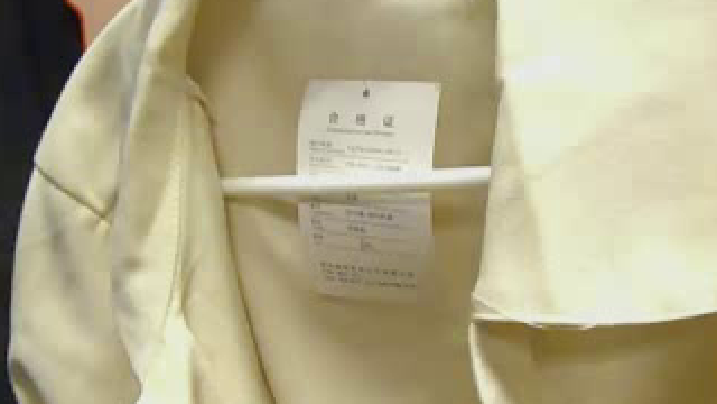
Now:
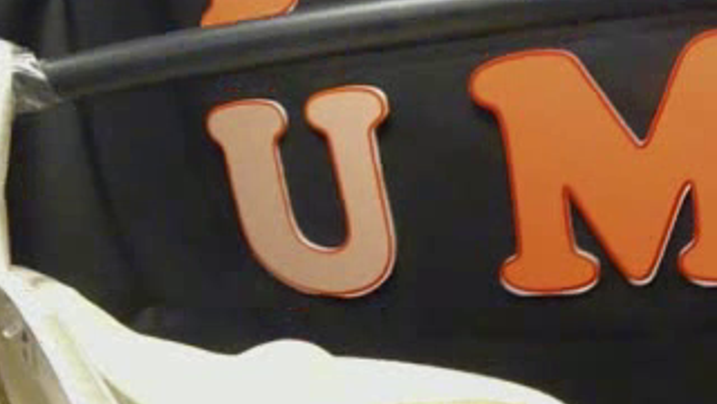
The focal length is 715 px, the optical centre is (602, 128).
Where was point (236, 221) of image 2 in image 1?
hidden
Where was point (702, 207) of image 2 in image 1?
hidden
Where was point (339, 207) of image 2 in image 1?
hidden
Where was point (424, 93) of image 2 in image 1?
out of view
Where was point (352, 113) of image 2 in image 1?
out of view
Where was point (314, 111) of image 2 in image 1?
out of view
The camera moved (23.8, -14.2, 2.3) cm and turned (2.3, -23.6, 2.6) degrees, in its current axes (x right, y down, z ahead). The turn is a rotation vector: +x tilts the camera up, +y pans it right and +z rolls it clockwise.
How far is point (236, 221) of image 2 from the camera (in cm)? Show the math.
In image 1: hidden, so can't triangulate
Estimated depth: about 96.0 cm
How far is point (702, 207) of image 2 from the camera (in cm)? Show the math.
In image 1: hidden, so can't triangulate
Estimated depth: about 77.4 cm
